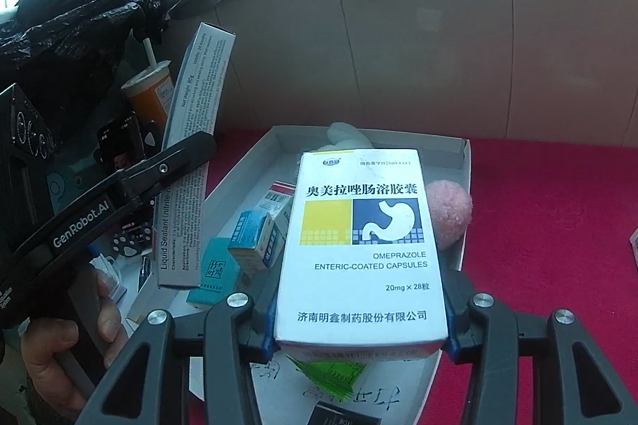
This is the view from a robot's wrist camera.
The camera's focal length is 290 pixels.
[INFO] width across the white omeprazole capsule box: 5.0 centimetres
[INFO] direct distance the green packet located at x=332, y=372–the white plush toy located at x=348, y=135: 23.2 centimetres
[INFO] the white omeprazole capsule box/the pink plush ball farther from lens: the pink plush ball
